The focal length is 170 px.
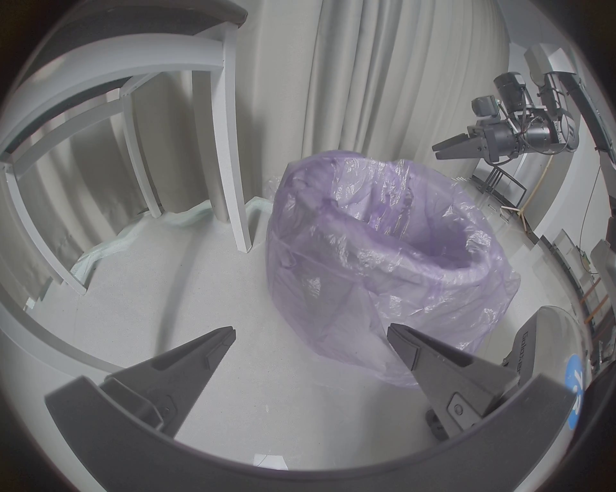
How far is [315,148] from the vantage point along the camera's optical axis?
1.544 ft

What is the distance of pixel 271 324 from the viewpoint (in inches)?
10.74

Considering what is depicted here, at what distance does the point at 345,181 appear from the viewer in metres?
0.252

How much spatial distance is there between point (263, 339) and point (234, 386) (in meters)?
0.088

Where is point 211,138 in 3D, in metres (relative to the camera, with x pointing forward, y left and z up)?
(0.280, 0.198, 0.224)

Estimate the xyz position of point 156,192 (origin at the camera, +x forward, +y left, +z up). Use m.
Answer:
(0.392, 0.465, 0.167)

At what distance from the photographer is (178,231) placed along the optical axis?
15.82 inches

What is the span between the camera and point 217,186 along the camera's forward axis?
1.141 ft

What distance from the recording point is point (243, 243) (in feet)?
1.173

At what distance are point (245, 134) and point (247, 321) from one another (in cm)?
42.6

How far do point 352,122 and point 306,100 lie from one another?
15.7 centimetres

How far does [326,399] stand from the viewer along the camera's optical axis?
7.62 inches

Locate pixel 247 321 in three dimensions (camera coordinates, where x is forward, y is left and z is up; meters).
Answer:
(0.271, 0.104, -0.132)

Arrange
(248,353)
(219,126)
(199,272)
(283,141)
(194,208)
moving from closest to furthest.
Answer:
(219,126) < (248,353) < (199,272) < (283,141) < (194,208)

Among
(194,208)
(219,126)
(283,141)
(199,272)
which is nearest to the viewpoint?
(219,126)

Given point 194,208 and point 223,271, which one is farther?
point 194,208

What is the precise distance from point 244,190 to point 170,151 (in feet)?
0.755

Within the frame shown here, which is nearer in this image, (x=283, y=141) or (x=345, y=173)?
(x=345, y=173)

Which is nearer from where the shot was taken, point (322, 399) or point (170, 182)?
point (322, 399)

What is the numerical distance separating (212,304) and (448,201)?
1.399 feet

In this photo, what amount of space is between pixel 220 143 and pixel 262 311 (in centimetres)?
28.9

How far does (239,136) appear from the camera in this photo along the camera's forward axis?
0.342 m

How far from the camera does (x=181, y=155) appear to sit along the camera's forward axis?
33.5 cm
